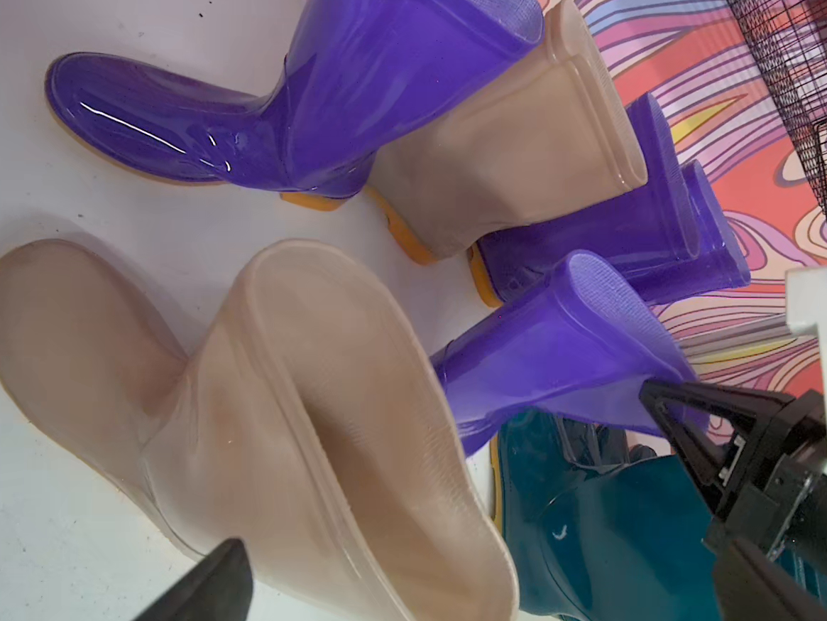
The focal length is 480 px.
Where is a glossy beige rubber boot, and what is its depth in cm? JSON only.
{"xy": [532, 152], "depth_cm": 43.4}
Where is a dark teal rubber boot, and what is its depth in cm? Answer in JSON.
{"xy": [603, 519], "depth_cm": 44.7}
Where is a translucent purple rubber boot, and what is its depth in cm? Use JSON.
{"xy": [414, 25], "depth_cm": 28.5}
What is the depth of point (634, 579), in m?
0.401
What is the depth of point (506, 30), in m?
0.307
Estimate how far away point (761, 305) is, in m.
0.896
